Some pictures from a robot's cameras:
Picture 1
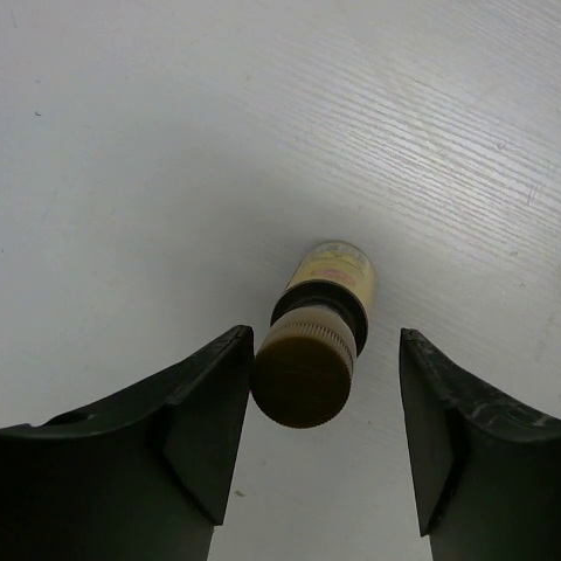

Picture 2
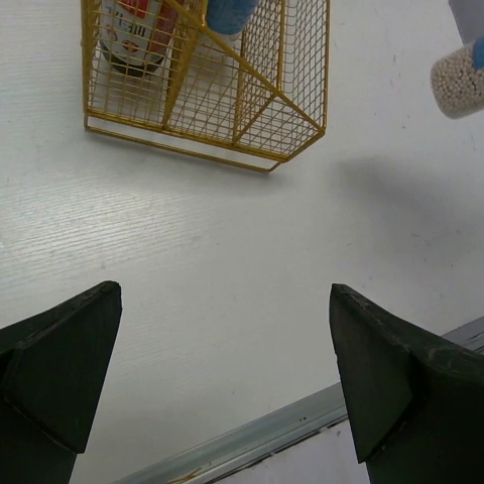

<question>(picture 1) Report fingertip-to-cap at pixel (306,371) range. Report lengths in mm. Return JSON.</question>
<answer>{"result_mm": 26}</answer>
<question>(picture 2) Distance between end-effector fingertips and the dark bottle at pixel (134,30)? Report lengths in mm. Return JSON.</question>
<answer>{"result_mm": 275}</answer>
